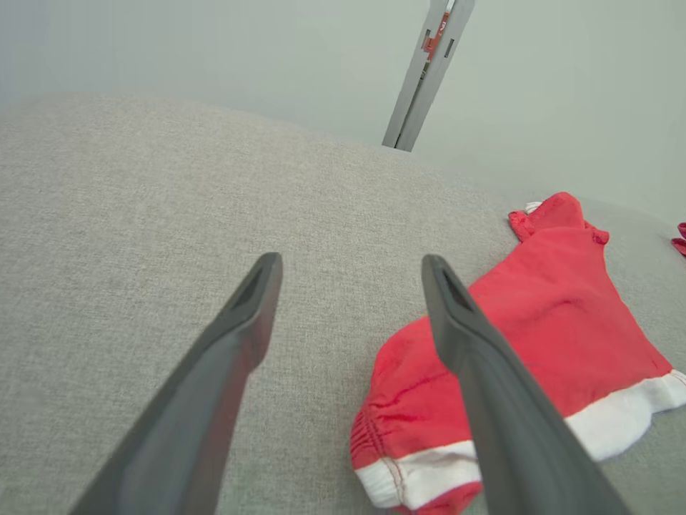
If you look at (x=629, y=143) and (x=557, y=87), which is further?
(x=629, y=143)

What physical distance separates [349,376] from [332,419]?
0.027 meters

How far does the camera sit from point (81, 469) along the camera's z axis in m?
0.150

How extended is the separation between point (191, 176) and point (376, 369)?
0.233 m

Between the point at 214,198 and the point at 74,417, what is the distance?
7.08 inches

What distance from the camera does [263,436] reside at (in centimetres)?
17.9

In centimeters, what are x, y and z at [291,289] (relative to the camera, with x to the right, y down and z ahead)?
(-3.6, 2.2, 24.2)

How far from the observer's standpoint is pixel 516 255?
0.284 meters

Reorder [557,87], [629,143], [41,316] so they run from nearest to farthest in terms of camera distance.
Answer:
[41,316]
[557,87]
[629,143]

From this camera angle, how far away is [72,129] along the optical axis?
0.323m

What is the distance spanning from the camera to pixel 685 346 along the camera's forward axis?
322mm

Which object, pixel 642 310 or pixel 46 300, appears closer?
pixel 46 300

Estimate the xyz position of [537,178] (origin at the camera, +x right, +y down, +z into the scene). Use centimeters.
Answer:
(50.8, -20.7, 89.5)

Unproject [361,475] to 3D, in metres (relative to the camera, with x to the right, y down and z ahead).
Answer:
(0.008, 0.094, 0.151)

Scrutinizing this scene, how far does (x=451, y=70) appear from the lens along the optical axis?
71.8 centimetres

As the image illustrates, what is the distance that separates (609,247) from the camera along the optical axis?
428mm

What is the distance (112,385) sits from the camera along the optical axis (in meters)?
0.174

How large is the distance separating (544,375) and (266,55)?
2.380ft

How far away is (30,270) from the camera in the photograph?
0.664 ft

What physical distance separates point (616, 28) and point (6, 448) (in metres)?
1.046

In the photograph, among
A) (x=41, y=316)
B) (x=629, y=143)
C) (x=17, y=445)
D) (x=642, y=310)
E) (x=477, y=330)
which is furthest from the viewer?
(x=629, y=143)

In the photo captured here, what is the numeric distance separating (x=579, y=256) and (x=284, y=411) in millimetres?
266

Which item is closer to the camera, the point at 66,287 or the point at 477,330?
the point at 477,330
